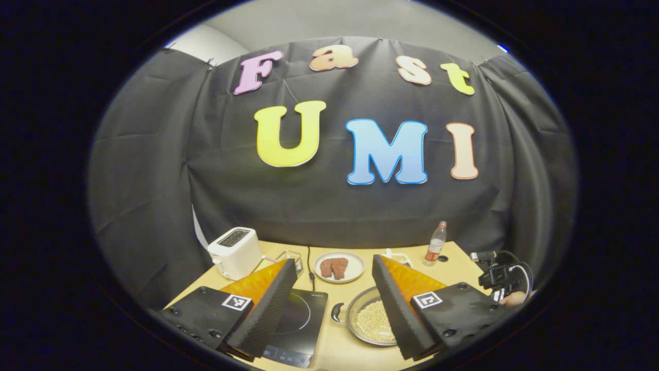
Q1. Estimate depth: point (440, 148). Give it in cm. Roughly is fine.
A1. 65 cm

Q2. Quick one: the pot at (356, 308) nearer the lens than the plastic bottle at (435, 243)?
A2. Yep

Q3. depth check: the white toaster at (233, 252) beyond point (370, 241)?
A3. Nope

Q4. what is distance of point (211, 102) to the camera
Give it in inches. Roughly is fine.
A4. 28 in

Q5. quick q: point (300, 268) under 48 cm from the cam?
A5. Nope

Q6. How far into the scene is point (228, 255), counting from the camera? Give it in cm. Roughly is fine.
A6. 48 cm

